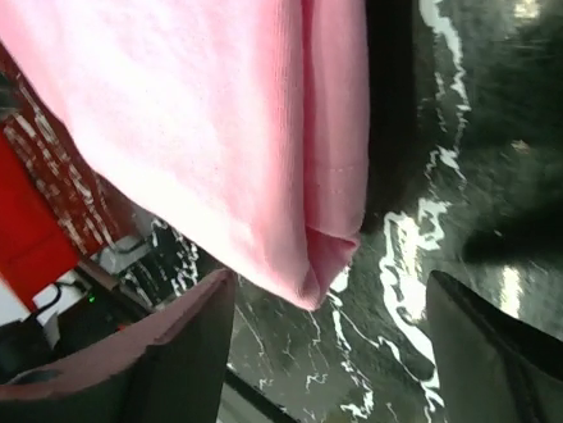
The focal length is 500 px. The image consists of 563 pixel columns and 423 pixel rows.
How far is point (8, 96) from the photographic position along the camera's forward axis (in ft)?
0.94

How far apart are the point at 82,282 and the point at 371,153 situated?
22.89 inches

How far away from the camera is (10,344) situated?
556 millimetres

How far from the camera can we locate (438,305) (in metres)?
0.13

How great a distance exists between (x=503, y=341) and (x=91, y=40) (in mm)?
157

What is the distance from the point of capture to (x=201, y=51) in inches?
5.33

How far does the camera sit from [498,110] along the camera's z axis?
10.8cm

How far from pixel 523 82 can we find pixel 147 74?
0.367 feet

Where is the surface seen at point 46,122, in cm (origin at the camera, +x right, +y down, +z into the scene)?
(-17.4, -6.6, 39.2)

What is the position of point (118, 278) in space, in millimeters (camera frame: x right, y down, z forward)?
(-167, 69, 534)

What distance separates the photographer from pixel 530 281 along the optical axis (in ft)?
0.42

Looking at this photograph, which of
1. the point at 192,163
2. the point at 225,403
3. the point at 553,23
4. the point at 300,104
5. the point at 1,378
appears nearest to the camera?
the point at 553,23

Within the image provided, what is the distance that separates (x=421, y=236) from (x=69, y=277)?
1.989 feet

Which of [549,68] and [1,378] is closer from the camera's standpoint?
[549,68]

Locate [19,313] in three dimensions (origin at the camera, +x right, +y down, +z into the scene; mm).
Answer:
(-445, 174, 901)

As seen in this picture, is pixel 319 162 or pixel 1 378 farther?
pixel 1 378

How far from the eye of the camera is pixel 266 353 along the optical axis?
324 mm

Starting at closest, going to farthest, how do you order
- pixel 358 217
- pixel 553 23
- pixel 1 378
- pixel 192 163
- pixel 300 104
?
pixel 553 23
pixel 300 104
pixel 358 217
pixel 192 163
pixel 1 378

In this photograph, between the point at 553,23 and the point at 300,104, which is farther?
the point at 300,104

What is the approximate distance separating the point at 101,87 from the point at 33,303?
496 millimetres

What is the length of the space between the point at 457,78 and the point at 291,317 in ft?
0.58

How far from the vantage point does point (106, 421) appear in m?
0.07

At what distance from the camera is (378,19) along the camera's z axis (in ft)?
0.39
